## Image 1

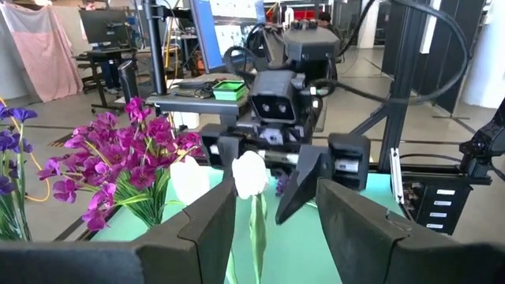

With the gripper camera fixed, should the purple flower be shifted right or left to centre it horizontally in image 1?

right

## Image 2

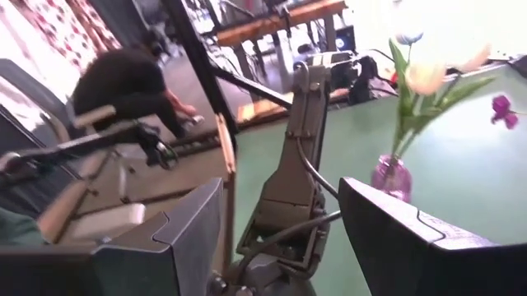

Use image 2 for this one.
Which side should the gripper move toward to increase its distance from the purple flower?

left

